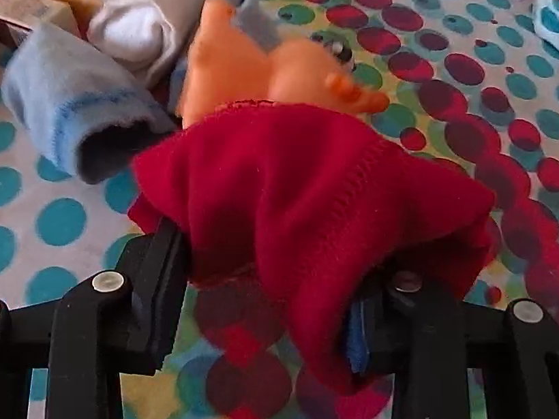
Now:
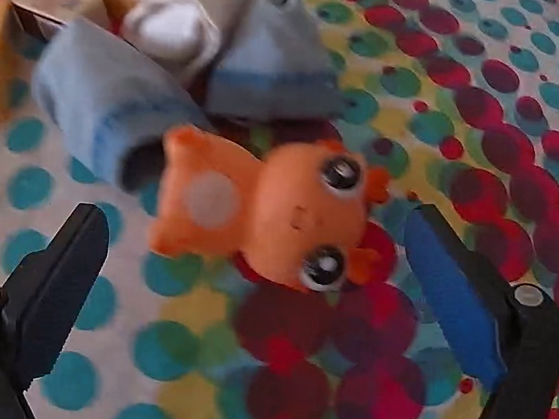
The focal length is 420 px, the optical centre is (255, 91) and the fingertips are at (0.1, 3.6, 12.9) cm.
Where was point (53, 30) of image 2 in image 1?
[23, 37]
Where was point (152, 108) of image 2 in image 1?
[108, 100]
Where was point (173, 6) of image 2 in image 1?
[133, 9]
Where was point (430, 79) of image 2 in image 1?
[392, 74]
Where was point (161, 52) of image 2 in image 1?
[123, 53]
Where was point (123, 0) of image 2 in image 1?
[89, 6]
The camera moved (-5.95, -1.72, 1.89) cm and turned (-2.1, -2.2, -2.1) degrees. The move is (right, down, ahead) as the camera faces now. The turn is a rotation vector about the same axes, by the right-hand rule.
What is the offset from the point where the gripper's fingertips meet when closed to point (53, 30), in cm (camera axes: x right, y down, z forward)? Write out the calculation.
Match in image 1: (23, 37)
Lens distortion: too large to triangulate
Estimated depth ~ 26.1 cm
Right of the camera ~ -13.8 cm
Down from the camera ~ -4.1 cm
Offset = (right, down, depth) - fingertips = (-13.8, -4.1, 26.1) - (0.1, 3.6, 12.9) = (-13.9, -7.7, 13.2) cm
If I closed now, would that point be between the fingertips? no
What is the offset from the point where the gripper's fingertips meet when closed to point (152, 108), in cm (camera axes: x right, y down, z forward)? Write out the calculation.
Match in image 1: (108, 100)
Lens distortion: too large to triangulate
Estimated depth ~ 20.4 cm
Right of the camera = (x - centre x) * depth / focal length = (152 - 255) * 20.4 / 420 = -5.0 cm
Down from the camera = (y - centre y) * depth / focal length = (108 - 91) * 20.4 / 420 = 0.8 cm
Offset = (right, down, depth) - fingertips = (-5.0, 0.8, 20.4) - (0.1, 3.6, 12.9) = (-5.1, -2.8, 7.5) cm
If I closed now, would that point be between the fingertips? no
